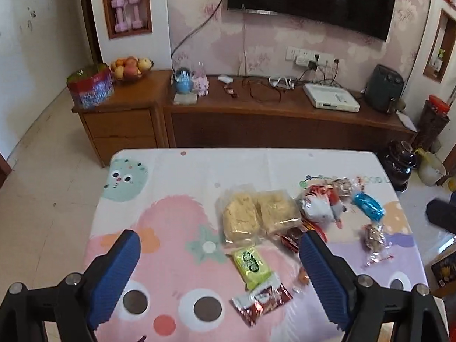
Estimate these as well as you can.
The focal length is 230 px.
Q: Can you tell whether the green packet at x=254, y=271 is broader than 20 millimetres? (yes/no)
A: Yes.
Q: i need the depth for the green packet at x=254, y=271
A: ~0.312 metres.
